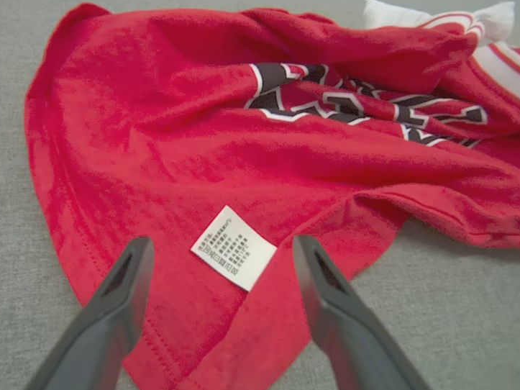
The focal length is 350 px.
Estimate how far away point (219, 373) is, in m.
0.134
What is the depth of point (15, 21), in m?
0.278
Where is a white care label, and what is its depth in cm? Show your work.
Position in the image: (234, 248)
Edges: (208, 227), (263, 271)
Size in pixels = sqrt((263 - 208)^2 + (271 - 227)^2) = 70 px
Actual size: about 3.1 cm
Depth = focal length * actual size / size in pixels = 350 * 3.1 / 70 = 15.5 cm
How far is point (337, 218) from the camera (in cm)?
16.5
